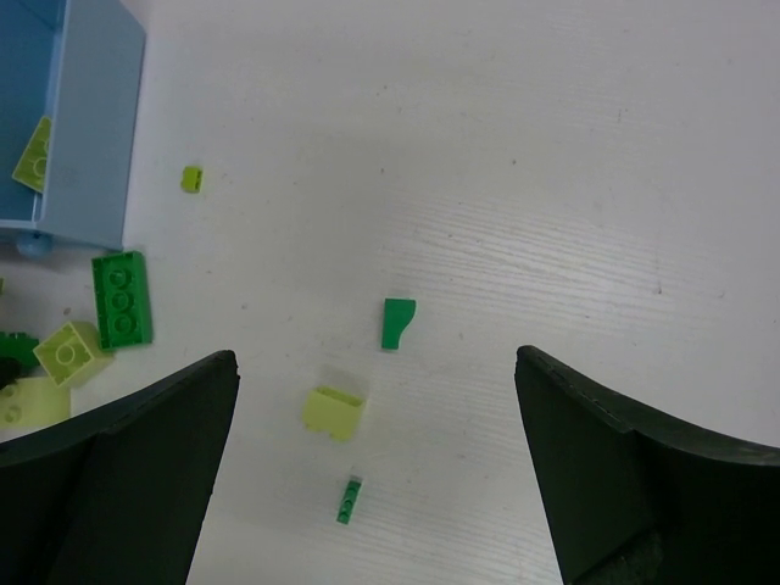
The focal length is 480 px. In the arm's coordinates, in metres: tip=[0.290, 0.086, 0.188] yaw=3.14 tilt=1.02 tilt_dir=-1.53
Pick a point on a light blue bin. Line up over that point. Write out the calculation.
Light blue bin: at (71, 54)
Where the gripper would land: (407, 363)
Offset right in the image ≈ -0.188 m
Offset up in the image ≈ 0.182 m
Image right, in the arm's axes = (cos(yaw), sin(yaw)) = (cos(3.14), sin(3.14)) = (-1.000, 0.002)
Image up, in the arm's axes = (-sin(yaw), cos(yaw)) = (-0.002, -1.000)
Move = offset right × image right + offset up × image up = -0.188 × (-1.000, 0.002) + 0.182 × (-0.002, -1.000) = (0.188, -0.182) m
Goal = tip + move = (0.290, 0.086) + (0.188, -0.182) = (0.478, -0.096) m
Length of the move = √(0.188² + (-0.182)²) = 0.262 m
Already lined up (within 0.02 m)? 0.262 ≥ 0.02, so no
